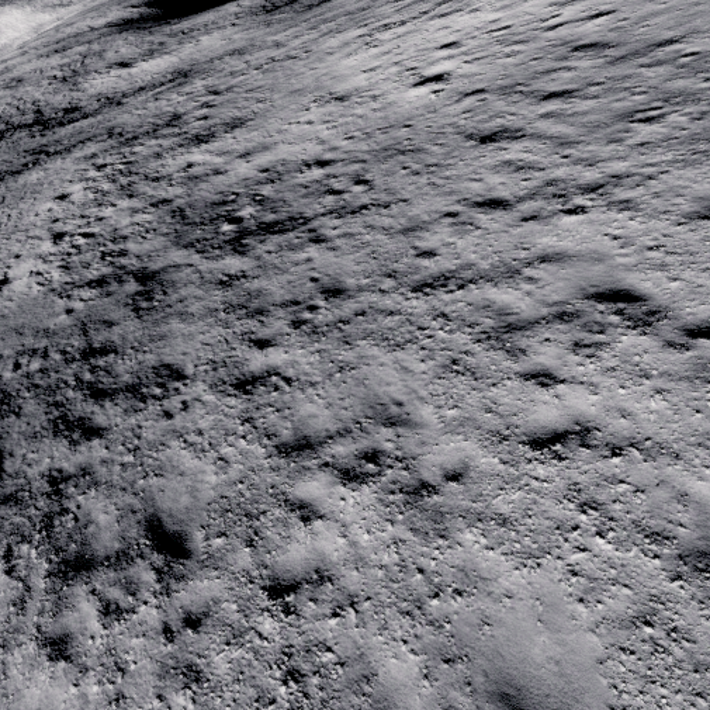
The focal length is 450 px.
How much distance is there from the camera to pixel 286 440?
8.05 metres

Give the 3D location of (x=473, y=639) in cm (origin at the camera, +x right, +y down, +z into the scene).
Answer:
(134, 315, 527)

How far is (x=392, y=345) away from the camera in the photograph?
853 centimetres

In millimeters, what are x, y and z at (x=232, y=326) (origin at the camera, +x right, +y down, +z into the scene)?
(-2887, -716, 10819)

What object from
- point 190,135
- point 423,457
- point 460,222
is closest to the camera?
point 423,457

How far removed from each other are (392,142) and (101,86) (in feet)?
169

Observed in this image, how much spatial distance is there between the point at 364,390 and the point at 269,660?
4.00 m

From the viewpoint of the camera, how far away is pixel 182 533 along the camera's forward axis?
7.66m

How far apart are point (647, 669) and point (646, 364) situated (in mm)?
3688

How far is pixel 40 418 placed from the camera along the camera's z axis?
36.7 feet

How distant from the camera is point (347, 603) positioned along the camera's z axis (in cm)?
602

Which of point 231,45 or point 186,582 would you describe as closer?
point 186,582

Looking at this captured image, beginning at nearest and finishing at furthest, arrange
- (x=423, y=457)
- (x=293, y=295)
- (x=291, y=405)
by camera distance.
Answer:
(x=423, y=457) → (x=291, y=405) → (x=293, y=295)

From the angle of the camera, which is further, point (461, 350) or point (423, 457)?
point (461, 350)

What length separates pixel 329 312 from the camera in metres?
9.83

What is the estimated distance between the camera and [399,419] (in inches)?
293

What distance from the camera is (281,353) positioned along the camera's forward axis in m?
9.55

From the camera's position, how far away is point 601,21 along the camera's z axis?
1315 cm

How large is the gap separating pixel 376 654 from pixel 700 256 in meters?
7.55

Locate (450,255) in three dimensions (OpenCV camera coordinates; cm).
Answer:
(208, -218, 948)

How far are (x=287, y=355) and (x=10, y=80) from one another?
85.7 meters

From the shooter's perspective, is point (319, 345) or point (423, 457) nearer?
point (423, 457)

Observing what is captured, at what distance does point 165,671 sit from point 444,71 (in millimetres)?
18592
